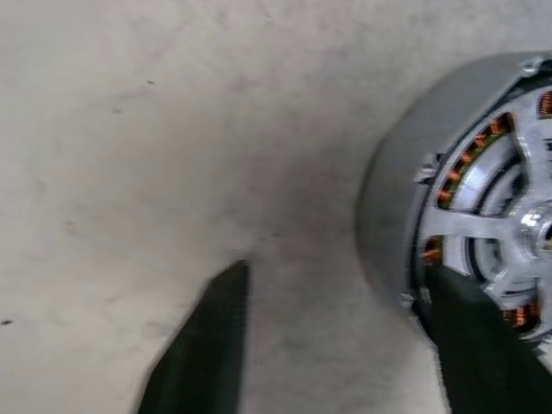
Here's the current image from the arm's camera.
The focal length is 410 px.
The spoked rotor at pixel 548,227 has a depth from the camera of 104 millimetres.
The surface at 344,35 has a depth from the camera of 98 millimetres.
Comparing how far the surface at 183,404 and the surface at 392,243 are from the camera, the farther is the surface at 392,243.
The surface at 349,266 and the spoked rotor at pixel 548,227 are 53 millimetres apart.
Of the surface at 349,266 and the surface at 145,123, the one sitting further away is the surface at 349,266.
